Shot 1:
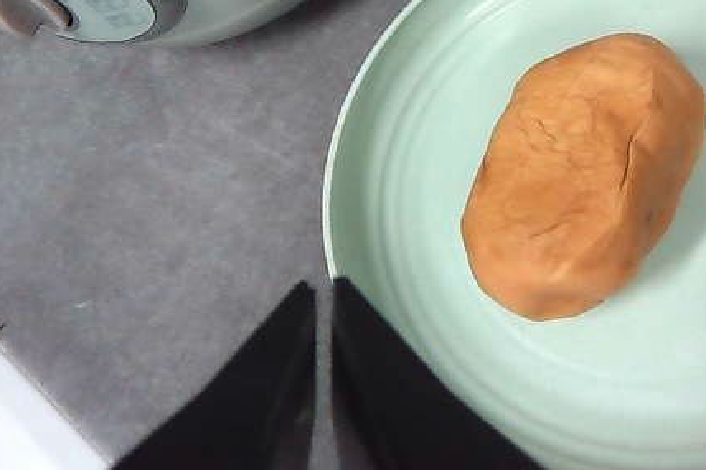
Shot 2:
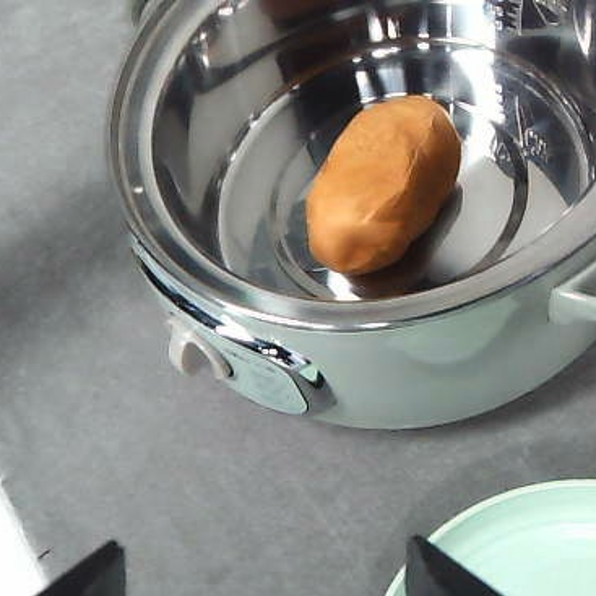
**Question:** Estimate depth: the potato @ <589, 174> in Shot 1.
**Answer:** 8.1 in

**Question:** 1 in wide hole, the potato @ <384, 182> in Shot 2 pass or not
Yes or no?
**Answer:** no

